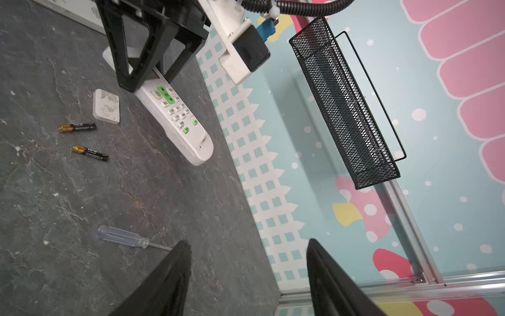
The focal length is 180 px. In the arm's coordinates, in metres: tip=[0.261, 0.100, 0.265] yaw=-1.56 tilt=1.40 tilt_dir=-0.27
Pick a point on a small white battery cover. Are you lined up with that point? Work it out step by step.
Small white battery cover: at (106, 107)
Spot straight below the gripper: (41, 297)
Offset right in the image ≈ -0.071 m, after correcting for the viewing angle (in raw pixels, the point is right of the landing spot)
Offset up in the image ≈ 0.243 m
Image right, in the arm's axes = (cos(yaw), sin(yaw)) = (cos(-1.56), sin(-1.56)) = (0.011, -1.000)
Image up, in the arm's axes = (-sin(yaw), cos(yaw)) = (1.000, 0.011)
Move = offset right × image right + offset up × image up = -0.071 × (0.011, -1.000) + 0.243 × (1.000, 0.011) = (0.242, 0.074) m
New position = tip + move = (0.261, 0.100) + (0.242, 0.074) = (0.503, 0.174) m
Length of the move = √(0.242² + 0.074²) = 0.253 m
Lined up (within 0.02 m)? 0.253 ≥ 0.02, so no
